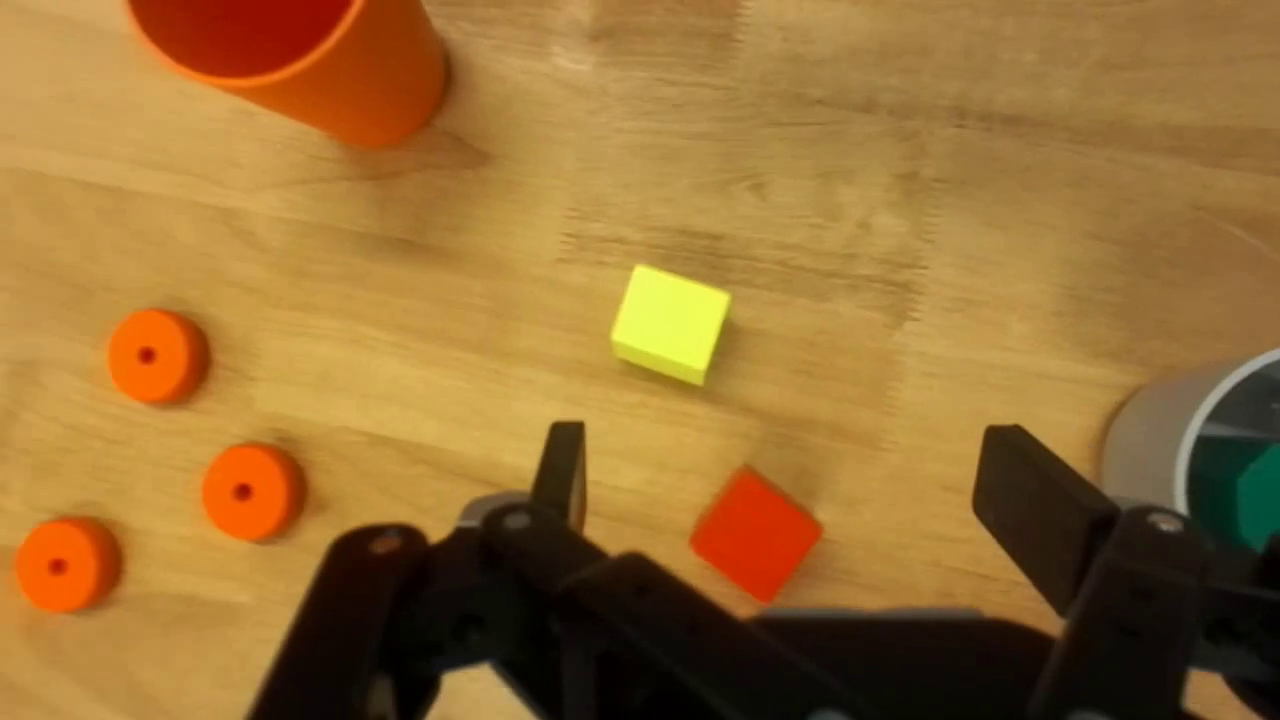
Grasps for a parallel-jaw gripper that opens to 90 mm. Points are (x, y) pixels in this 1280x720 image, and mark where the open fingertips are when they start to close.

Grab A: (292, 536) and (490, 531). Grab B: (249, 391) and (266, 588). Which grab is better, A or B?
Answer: B

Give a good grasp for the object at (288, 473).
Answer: [[246, 417], [277, 562]]

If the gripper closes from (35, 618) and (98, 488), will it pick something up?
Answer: Yes

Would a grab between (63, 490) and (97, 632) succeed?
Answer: Yes

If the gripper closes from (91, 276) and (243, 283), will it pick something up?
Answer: No

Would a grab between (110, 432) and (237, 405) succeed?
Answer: No

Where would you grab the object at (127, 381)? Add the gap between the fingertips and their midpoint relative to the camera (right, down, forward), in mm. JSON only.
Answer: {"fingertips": [[161, 428], [169, 286]], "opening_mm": 57, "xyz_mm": [-190, -3, 293]}

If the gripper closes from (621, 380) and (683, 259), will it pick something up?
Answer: Yes

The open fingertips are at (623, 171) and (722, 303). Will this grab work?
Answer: No

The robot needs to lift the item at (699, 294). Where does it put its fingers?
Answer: [[600, 305], [745, 353]]

